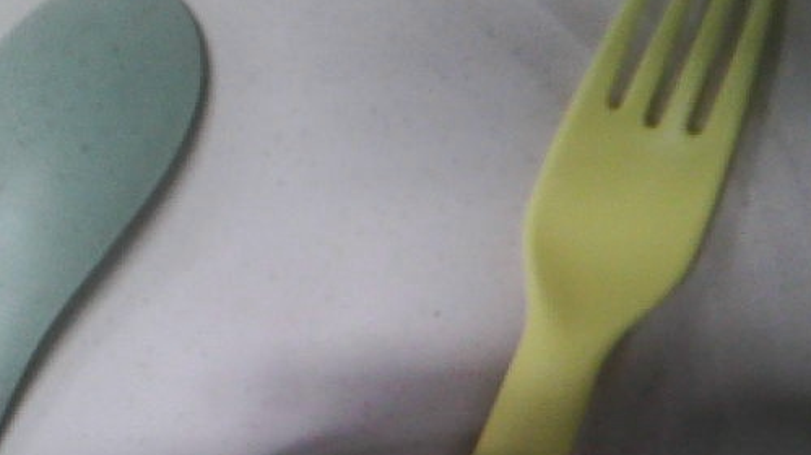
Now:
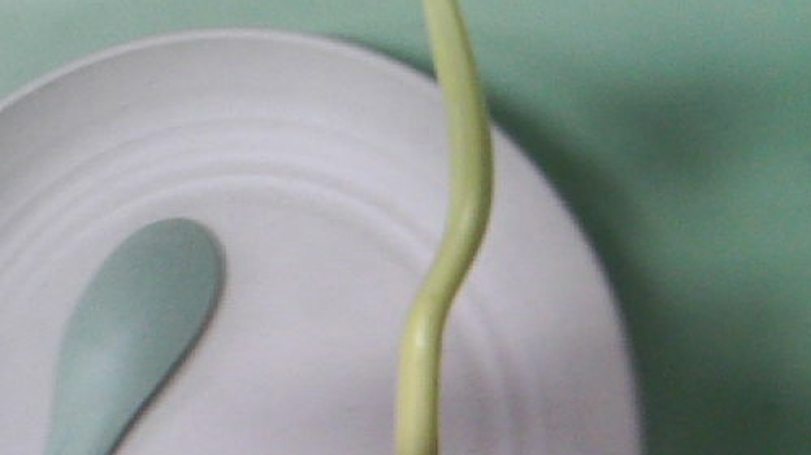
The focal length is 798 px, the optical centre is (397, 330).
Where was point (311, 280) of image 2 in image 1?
[360, 83]
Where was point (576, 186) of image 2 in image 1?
out of view
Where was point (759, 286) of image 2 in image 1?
out of view
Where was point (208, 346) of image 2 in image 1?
[186, 198]
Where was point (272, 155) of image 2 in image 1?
out of view
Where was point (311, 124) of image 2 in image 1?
out of view
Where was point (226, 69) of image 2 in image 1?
out of view
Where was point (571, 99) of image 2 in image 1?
out of view
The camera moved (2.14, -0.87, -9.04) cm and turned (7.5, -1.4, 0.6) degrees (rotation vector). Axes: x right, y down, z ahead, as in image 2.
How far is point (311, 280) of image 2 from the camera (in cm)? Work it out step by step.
Same point in image 1: (360, 83)
Lens distortion: small
Corrected for the turn = (360, 83) rotated by (-7.5, 1.4, -0.6) degrees = (378, 194)
Disparity in y = 194 − 280 = -86 px
Pixels from centre = 194 − 330 = -136 px
Depth = (focal length × move down − pixels from centre × move ahead) / disparity = (798 × (-0.87) − (-136) × (-9.04)) / (-86) = (-694.26 − 1229.44) / (-86) = -1923.7 / (-86) = 22.4 cm
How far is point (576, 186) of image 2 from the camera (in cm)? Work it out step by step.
Same point in image 1: out of view, so can't triangulate
Estimated depth ≈ 21.9 cm
